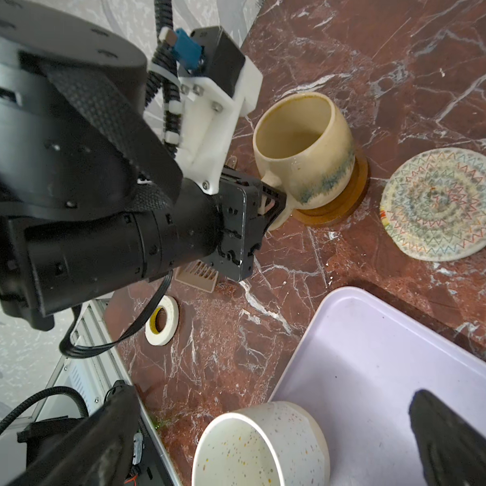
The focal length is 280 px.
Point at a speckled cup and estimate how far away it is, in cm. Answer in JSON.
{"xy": [268, 431], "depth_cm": 20.2}
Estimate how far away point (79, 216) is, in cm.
11.5
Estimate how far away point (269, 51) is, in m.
0.487
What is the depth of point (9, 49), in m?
0.079
